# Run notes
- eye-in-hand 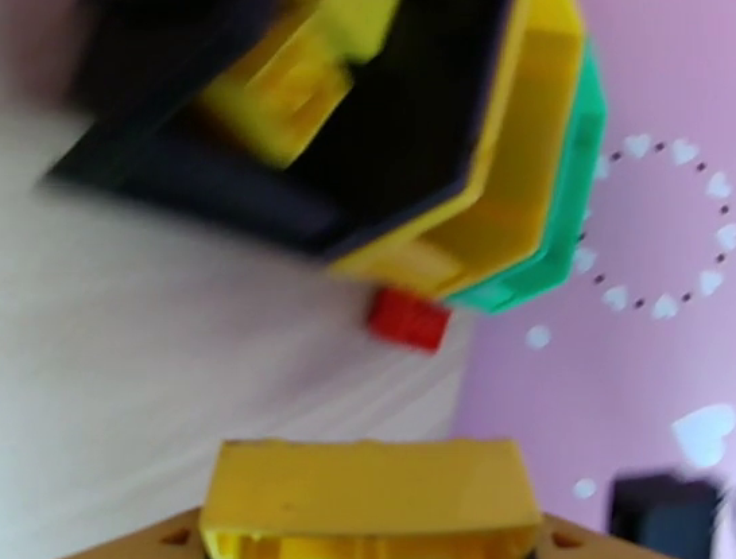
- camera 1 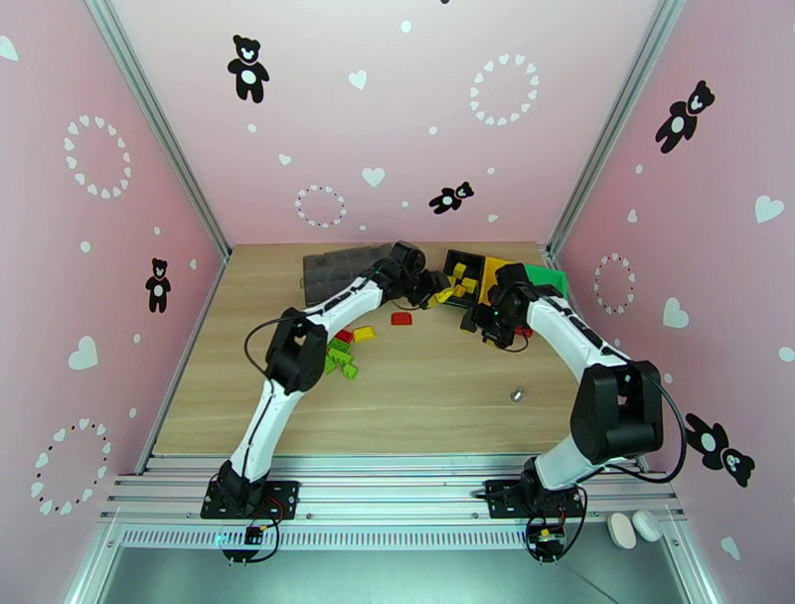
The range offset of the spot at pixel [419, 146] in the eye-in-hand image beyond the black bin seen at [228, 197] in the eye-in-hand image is 4.0 centimeters.
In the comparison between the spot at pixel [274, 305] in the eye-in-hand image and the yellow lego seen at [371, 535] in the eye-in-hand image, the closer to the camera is the yellow lego seen at [371, 535] in the eye-in-hand image.
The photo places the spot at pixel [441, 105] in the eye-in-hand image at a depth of 19.5 centimeters.
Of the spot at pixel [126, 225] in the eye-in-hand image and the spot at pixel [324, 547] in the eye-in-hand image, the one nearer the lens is the spot at pixel [324, 547] in the eye-in-hand image.
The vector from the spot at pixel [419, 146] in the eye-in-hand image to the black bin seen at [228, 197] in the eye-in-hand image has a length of 7.4 centimeters.
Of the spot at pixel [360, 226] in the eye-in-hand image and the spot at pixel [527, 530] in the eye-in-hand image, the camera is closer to the spot at pixel [527, 530] in the eye-in-hand image.
